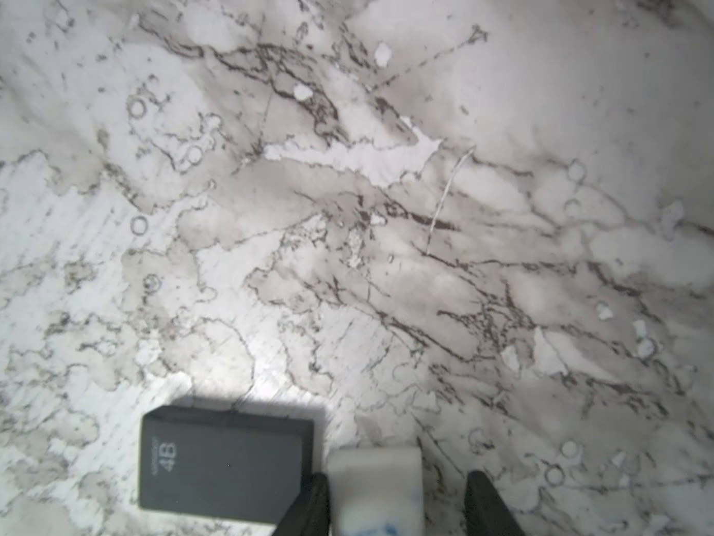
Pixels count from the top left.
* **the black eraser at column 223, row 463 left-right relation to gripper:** left
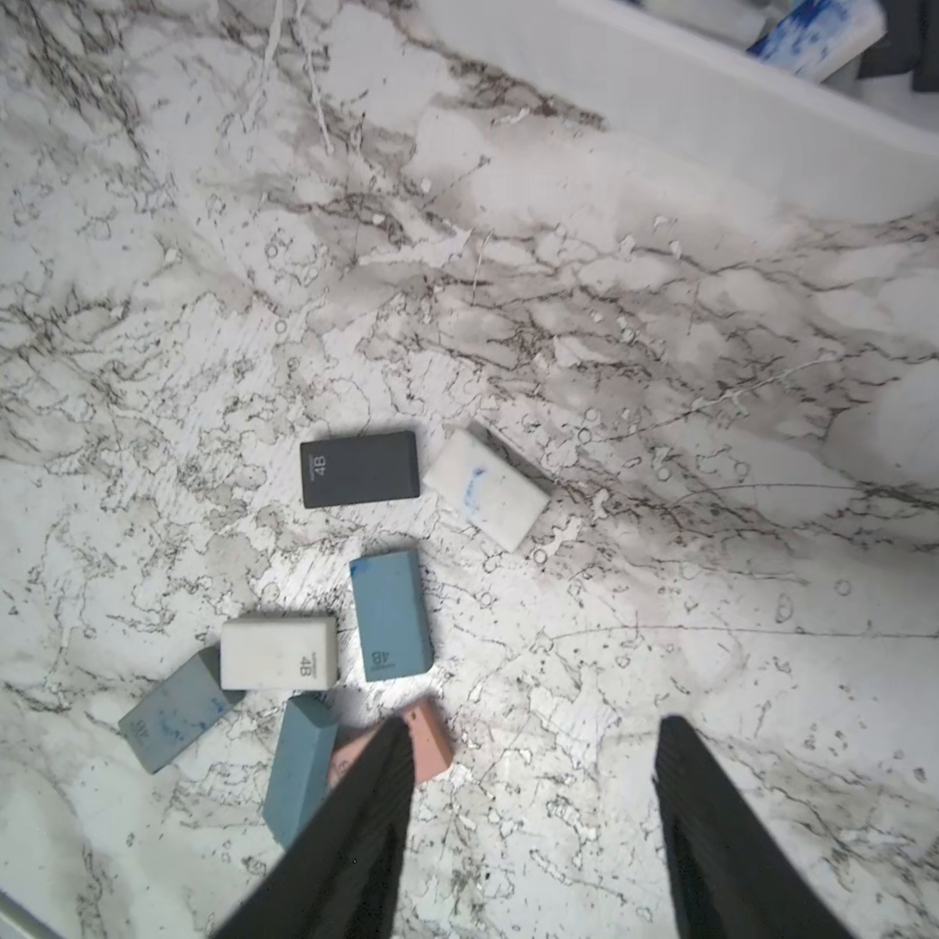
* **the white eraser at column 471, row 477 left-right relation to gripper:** left
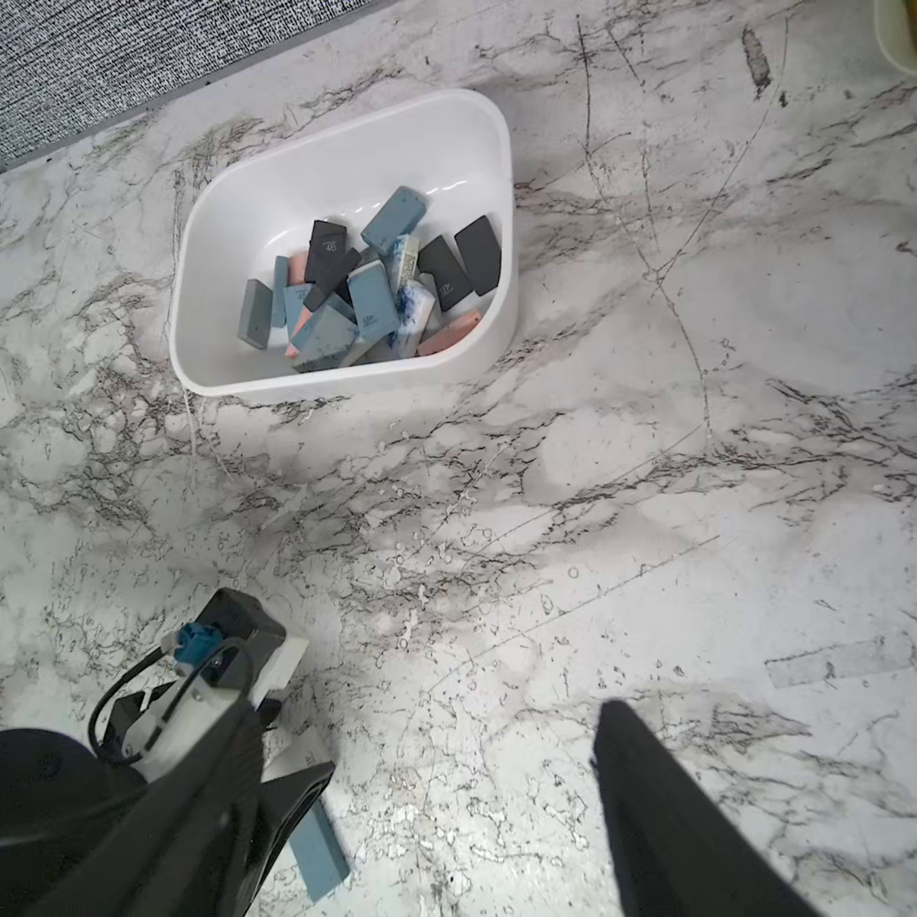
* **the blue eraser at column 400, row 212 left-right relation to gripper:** left
